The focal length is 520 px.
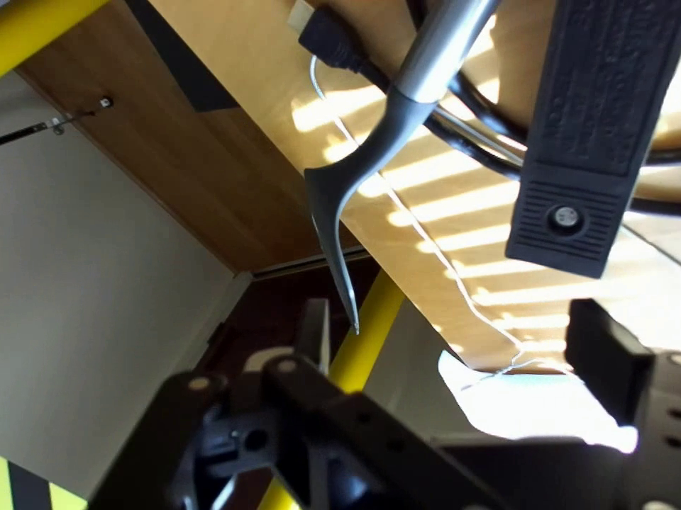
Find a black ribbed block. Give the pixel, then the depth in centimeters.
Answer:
(596,141), 17.0 centimeters

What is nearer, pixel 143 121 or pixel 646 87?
pixel 646 87

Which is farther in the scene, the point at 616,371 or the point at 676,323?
the point at 676,323

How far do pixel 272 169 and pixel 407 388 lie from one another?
0.81 meters

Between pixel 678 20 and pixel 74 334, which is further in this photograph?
pixel 74 334

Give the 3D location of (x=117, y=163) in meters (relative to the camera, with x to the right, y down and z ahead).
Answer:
(-0.798, -0.329, 1.891)

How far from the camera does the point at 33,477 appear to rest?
592mm

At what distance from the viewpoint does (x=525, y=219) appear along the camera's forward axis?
198 millimetres

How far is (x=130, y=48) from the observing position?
142.6 centimetres

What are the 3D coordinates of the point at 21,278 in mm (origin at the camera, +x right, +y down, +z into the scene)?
(-951, 71, 1581)

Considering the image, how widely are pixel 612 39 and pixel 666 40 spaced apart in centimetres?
1.4

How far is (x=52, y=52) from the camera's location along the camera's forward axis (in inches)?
61.87

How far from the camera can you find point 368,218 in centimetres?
34.5

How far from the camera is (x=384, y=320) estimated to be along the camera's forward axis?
2.966 ft

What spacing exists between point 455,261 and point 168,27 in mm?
1234

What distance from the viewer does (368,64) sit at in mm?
247

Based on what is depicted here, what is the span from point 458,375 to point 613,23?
0.33 metres

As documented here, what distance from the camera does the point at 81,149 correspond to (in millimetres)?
1799
